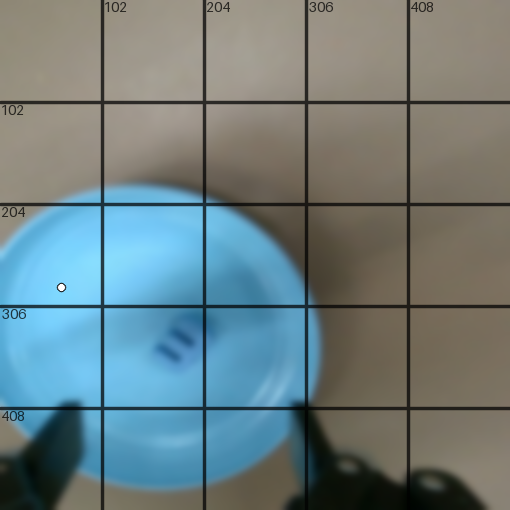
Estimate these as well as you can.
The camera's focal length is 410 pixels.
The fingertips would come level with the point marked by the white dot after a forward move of 84 mm.
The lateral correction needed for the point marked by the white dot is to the left.
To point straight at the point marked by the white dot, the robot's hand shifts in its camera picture up.
